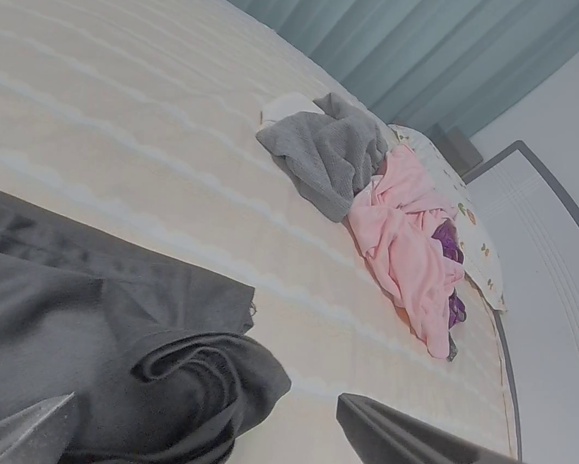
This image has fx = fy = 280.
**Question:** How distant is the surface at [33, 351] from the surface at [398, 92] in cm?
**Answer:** Approx. 169.2 centimeters.

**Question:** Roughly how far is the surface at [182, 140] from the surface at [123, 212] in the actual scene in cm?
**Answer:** Approx. 11.3 centimeters.

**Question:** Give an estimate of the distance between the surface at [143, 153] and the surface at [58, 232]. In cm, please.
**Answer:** Approx. 11.2 centimeters.

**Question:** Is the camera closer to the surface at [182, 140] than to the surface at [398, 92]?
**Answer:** Yes.

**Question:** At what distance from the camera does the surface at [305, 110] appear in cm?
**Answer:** Approx. 42.3 centimeters.

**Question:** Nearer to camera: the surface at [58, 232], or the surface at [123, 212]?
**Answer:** The surface at [58, 232].

